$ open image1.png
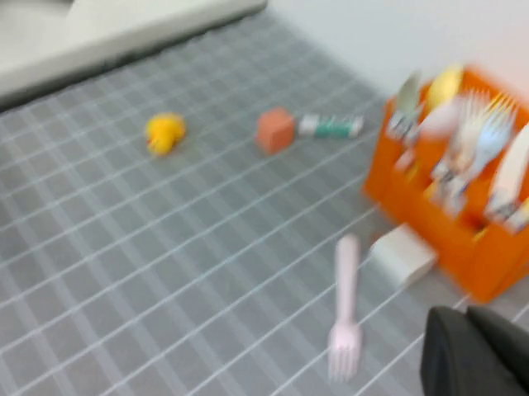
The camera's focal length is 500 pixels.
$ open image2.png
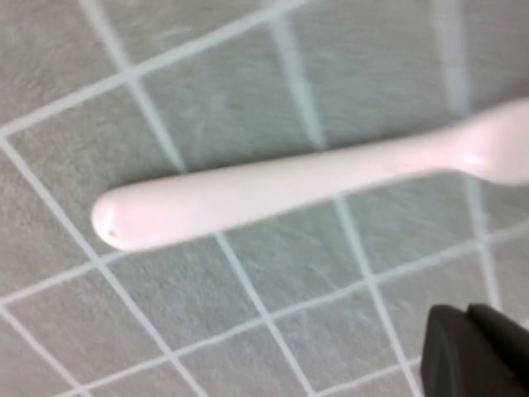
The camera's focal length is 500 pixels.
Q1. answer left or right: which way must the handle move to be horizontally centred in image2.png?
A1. right

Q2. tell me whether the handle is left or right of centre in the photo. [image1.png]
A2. right

